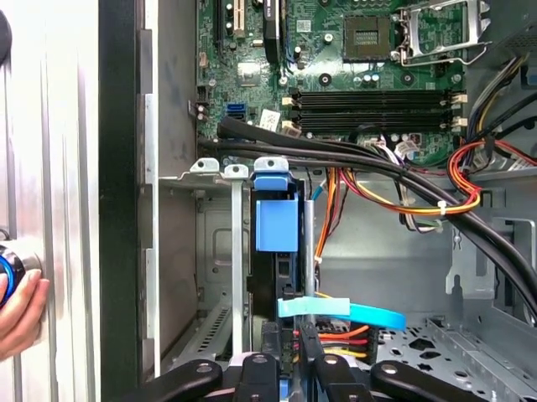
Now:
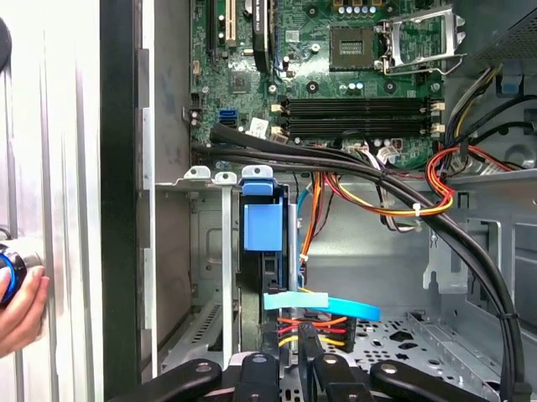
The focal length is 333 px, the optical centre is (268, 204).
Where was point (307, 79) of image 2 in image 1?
[319, 71]
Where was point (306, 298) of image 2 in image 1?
[325, 304]
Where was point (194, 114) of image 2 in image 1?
[200, 108]
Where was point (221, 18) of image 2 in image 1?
[228, 7]
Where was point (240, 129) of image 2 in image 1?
[249, 123]
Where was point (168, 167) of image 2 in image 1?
[173, 162]
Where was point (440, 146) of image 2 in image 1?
[462, 141]
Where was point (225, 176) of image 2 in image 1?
[235, 169]
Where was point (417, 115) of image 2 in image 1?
[437, 108]
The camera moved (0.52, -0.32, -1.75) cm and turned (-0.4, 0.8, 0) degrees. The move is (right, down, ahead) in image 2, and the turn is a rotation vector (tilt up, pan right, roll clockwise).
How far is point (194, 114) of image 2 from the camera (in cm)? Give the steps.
Same point in image 1: (200, 108)
Lens distortion: small
Without the rotation = (200, 108) rotated by (0.4, -0.8, 0) degrees = (195, 105)
Parallax in y = 105 - 114 = -9 px, too small to triangulate
Depth by eye ≈ 32.3 cm
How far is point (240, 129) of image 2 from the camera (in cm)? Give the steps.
Same point in image 1: (249, 123)
Lens distortion: small
Without the rotation = (249, 123) rotated by (0.4, -0.8, 0) degrees = (244, 120)
Parallax in y = 120 - 129 = -9 px, too small to triangulate
Depth by eye ≈ 32.0 cm
